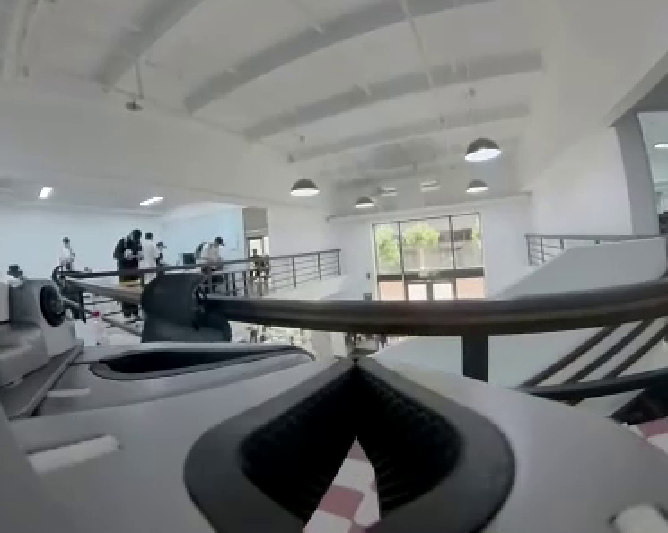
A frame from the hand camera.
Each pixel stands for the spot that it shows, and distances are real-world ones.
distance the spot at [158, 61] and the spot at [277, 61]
5.1 feet
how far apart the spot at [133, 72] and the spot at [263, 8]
6.2 feet
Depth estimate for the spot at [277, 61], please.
9.2 feet
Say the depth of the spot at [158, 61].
8.3 feet
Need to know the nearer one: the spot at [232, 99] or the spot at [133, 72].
the spot at [133, 72]
